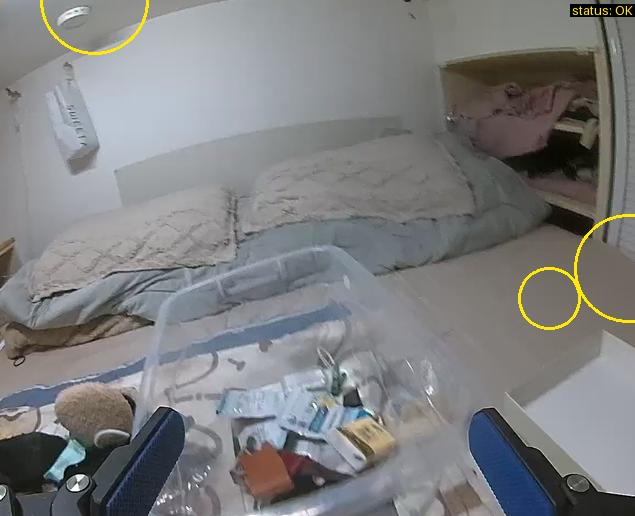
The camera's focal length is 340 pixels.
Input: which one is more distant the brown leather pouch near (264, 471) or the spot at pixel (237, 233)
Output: The spot at pixel (237, 233) is the more distant one.
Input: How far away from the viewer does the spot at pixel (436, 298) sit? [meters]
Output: 0.712 m.
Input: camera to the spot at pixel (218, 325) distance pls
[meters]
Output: Close to 0.752 m.
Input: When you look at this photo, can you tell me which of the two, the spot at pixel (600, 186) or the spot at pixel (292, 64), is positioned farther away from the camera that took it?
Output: The more distant is the spot at pixel (292, 64).
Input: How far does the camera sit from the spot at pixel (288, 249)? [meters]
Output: Roughly 0.853 m from the viewpoint.
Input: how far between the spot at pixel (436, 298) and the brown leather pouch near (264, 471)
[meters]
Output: It comes to 0.535 m.
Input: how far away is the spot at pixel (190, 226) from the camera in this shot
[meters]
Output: It's 0.856 m away.
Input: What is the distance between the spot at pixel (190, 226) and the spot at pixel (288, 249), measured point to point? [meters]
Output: The distance is about 0.271 m.
